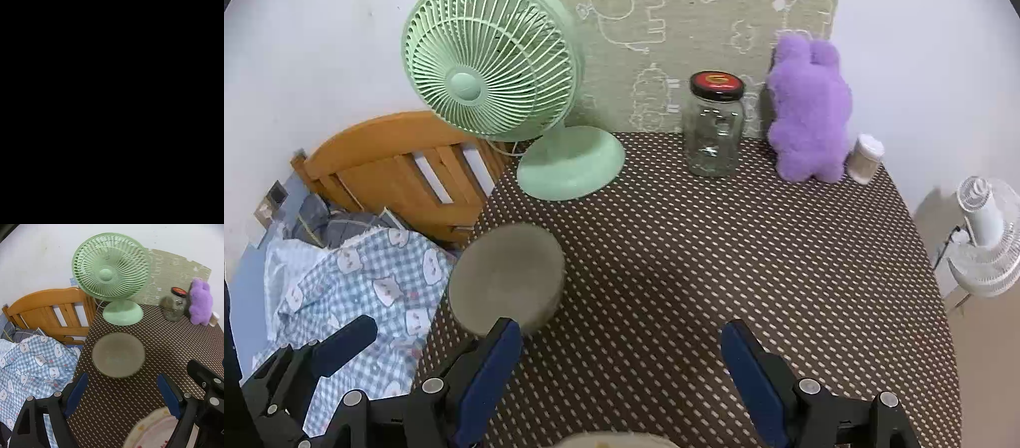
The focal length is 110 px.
<question>From pixel <83, 361>, how far is the green desk fan at <111, 275> (inches)? Answer in JSON.</question>
<answer>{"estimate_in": 10.0}</answer>
<question>Find the real distance, not the image one, between pixel <152, 284> and pixel <96, 280>. Measure in inches. Answer in JSON.</question>
<answer>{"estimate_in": 11.8}</answer>
<question>How far is it from pixel <194, 348> over to pixel <95, 352> (inches)? Answer in JSON.</question>
<answer>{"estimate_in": 13.9}</answer>
<question>From the camera's point of view, which is nearer: pixel <194, 348> or the green desk fan at <111, 275>? Answer in JSON.</question>
<answer>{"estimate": "green desk fan at <111, 275>"}</answer>
<question>Report the depth value at pixel <153, 409>. Measure in inches. Answer in JSON.</question>
<answer>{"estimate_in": 8.0}</answer>
<question>Q: distance between pixel <108, 431> and pixel <153, 409> (inches)? Answer in JSON.</question>
<answer>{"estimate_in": 5.0}</answer>
